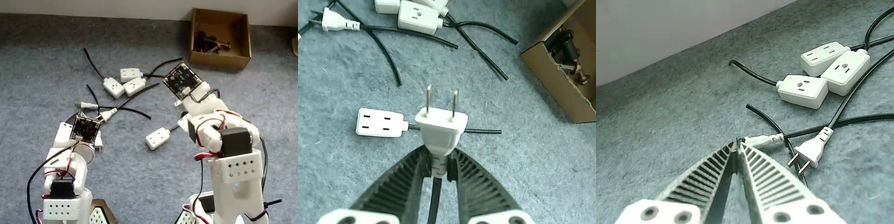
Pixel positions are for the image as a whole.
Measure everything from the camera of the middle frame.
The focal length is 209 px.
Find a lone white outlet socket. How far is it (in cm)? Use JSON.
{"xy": [382, 122], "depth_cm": 23.5}
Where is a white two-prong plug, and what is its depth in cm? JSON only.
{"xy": [440, 122], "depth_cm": 9.7}
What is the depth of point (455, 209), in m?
0.27
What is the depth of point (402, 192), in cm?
8.5
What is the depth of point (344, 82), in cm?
24.6
